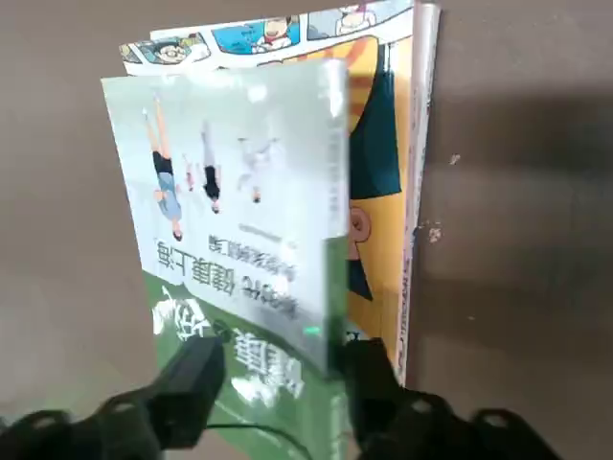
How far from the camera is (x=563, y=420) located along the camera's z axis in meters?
0.189

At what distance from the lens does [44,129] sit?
348 millimetres

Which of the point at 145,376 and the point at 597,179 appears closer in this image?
the point at 597,179

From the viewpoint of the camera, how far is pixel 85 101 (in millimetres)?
301

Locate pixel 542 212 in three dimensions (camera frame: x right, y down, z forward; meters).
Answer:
(0.104, -0.010, 0.164)

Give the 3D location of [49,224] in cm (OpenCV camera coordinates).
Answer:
(-28.8, -1.0, 40.7)

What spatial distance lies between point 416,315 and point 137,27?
25.9 centimetres

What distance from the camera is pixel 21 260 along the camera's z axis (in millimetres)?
481

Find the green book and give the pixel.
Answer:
[220, 211]

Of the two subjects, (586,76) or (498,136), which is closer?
(586,76)

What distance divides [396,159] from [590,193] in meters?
0.081

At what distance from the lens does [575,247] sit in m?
0.162

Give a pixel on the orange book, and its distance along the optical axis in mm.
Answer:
(374, 278), 186 mm

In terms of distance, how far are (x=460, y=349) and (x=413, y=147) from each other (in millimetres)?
117

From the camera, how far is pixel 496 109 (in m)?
0.160

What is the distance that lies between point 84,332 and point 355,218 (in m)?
0.424

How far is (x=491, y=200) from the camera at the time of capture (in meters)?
0.173

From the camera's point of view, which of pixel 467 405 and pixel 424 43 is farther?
pixel 467 405

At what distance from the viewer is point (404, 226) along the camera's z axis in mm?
170
